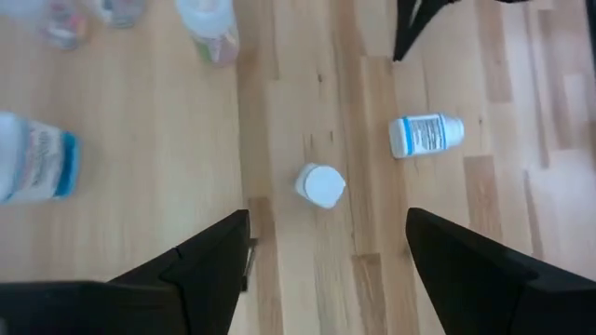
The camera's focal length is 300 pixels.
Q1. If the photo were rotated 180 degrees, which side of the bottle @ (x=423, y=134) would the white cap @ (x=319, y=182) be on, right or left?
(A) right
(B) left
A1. A

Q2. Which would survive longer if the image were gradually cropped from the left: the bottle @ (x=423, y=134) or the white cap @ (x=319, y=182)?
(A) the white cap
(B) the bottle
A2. B

